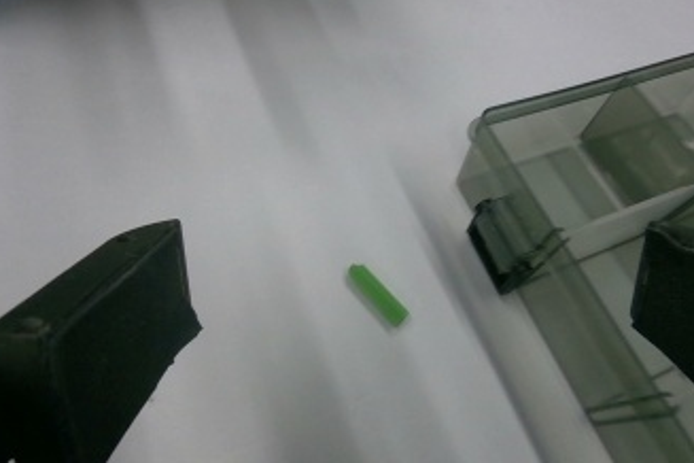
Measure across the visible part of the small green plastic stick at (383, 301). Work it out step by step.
Real size ≈ 2.5 cm
Endpoints: (350, 267), (402, 320)
Size in the image = √((402 - 350)² + (320 - 267)²) = 74 px
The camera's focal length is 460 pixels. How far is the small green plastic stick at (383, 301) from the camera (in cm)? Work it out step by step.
Distance = focal length · real size / size in the image = 460 · 2.5 / 74 = 15.5 cm
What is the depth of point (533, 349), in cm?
15.9
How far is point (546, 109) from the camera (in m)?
0.17
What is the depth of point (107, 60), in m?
0.21
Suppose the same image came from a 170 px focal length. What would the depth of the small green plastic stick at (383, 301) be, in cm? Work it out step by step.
Distance = focal length · real size / size in the image = 170 · 2.5 / 74 = 5.7 cm
